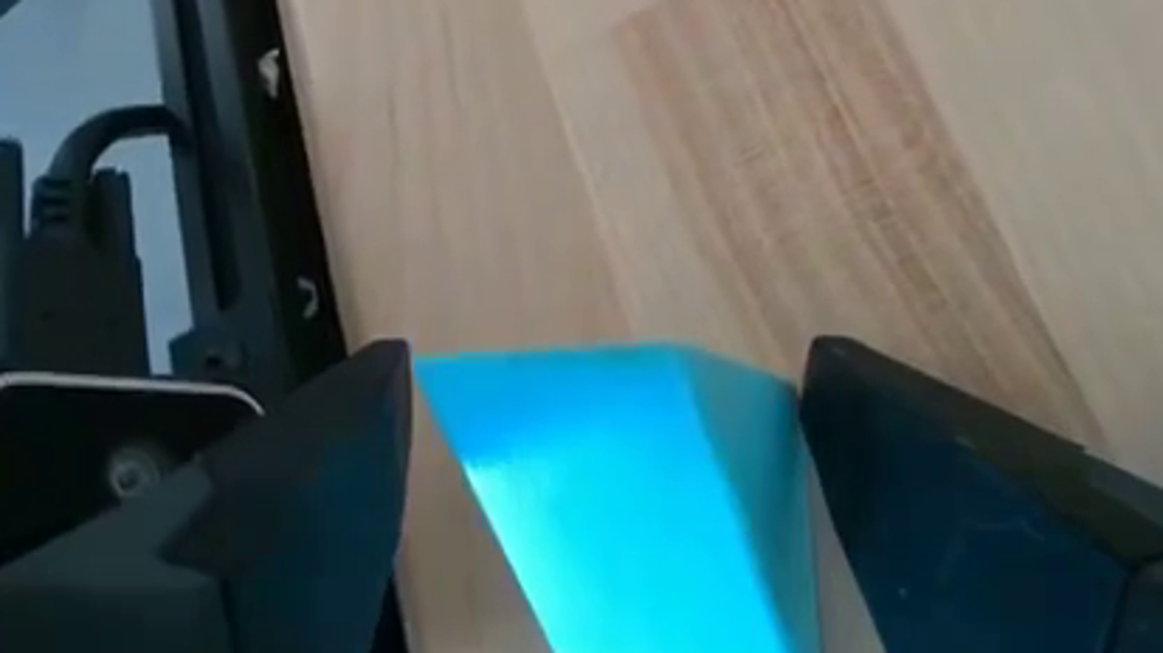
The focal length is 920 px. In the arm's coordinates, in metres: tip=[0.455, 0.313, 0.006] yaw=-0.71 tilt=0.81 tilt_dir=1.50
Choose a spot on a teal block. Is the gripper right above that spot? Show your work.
Teal block: at (620, 496)
Going straight down, the gripper lands at: (632, 380)
Gap right in the picture ≈ 0.007 m
Gap up in the picture ≈ -0.013 m
Picture right, in the arm's axes = (cos(yaw), sin(yaw)) = (cos(-0.71), sin(-0.71)) = (0.758, -0.652)
Picture up, in the arm's axes = (-sin(yaw), cos(yaw)) = (0.652, 0.758)
Move = gap right × picture right + gap up × picture up = 0.007 × (0.758, -0.652) + (-0.013) × (0.652, 0.758) = (-0.003, -0.014) m
Target = tip + move = (0.455, 0.313) + (-0.003, -0.014) = (0.452, 0.299) m
Length of the move = √((-0.003)² + (-0.014)²) = 0.014 m
Lined up (within 0.02 m)? 0.014 < 0.02, so yes
